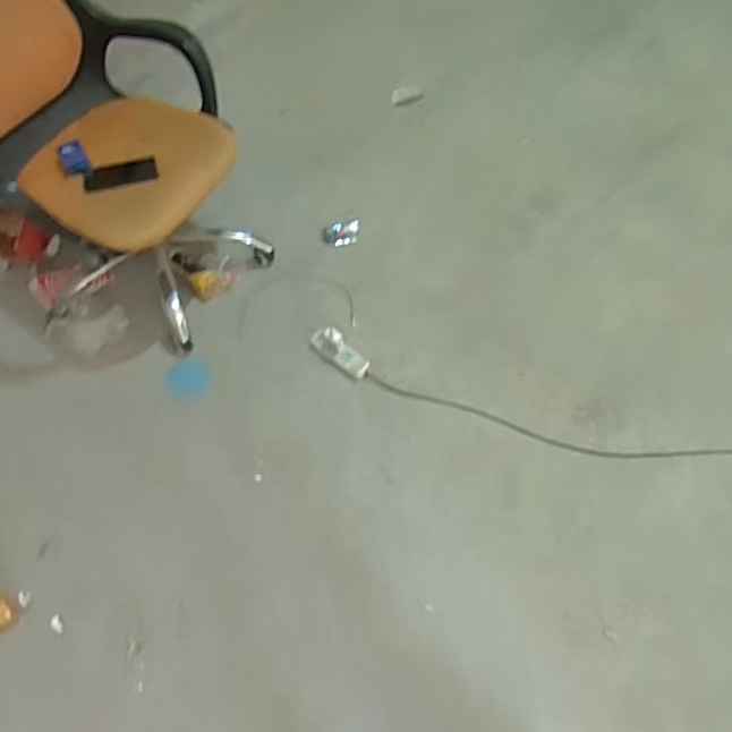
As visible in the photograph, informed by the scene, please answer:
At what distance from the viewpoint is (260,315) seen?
170.9 cm

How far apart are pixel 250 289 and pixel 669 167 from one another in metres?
1.22

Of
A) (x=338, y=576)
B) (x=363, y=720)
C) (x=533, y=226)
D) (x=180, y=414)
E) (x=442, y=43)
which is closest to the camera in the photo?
(x=363, y=720)

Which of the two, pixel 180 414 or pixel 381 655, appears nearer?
pixel 381 655

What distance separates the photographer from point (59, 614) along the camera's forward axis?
131.4 cm

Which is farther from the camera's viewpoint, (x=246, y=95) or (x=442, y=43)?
(x=442, y=43)

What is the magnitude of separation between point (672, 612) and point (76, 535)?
1.30m

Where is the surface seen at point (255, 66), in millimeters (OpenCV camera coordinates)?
(-334, -907, 1910)

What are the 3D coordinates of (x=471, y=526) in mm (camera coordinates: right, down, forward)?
(232, 351, 1381)

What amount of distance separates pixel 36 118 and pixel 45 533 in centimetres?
97.8

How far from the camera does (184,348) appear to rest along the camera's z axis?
5.414 ft

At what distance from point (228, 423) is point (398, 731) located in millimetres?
778

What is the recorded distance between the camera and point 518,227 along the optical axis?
1813 millimetres

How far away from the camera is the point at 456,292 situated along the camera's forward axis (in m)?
1.70

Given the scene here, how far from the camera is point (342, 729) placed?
4.021ft

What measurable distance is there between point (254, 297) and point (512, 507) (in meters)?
0.87

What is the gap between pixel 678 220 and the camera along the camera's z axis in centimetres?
173.0

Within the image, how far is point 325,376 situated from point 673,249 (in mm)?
1012

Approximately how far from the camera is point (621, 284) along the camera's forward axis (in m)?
1.69

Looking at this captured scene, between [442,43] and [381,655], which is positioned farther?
[442,43]

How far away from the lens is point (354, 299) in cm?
172.2

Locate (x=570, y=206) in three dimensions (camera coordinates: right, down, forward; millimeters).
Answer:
(584, -454, 1800)

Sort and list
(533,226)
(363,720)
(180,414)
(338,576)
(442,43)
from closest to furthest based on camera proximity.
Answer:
(363,720) → (338,576) → (180,414) → (533,226) → (442,43)
